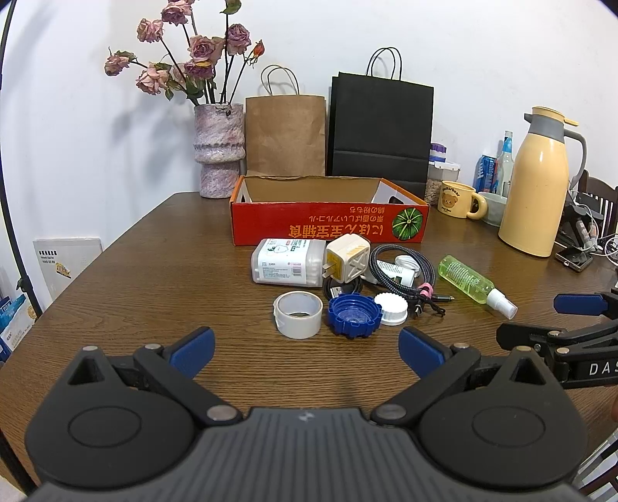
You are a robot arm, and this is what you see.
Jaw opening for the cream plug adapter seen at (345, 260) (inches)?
2.0
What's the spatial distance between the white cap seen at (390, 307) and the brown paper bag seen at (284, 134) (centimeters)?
55.6
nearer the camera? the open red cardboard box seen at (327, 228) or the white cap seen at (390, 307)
white cap
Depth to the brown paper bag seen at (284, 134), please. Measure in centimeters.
68.5
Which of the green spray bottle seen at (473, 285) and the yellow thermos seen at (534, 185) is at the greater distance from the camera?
yellow thermos
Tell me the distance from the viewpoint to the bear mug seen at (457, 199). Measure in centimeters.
64.5
